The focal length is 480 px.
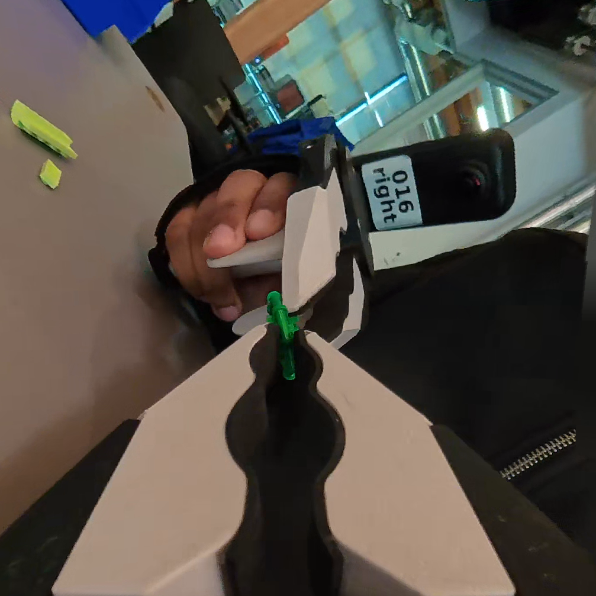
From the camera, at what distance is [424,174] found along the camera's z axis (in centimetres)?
27.8

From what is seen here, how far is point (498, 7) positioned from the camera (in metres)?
4.140

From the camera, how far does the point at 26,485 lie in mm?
128

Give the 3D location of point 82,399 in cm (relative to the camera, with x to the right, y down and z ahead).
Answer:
(-8.0, 3.9, 17.2)

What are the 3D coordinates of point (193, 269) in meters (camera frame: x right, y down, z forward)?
(-0.057, -0.012, 0.262)

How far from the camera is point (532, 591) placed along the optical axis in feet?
0.194

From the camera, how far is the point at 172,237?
0.264 m

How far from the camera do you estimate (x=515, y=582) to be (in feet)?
0.198

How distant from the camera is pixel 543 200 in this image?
333.4 centimetres

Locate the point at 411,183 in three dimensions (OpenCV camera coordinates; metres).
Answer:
(0.063, -0.060, 0.283)

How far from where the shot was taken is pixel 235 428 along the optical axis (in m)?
0.091

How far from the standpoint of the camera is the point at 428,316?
1.143ft
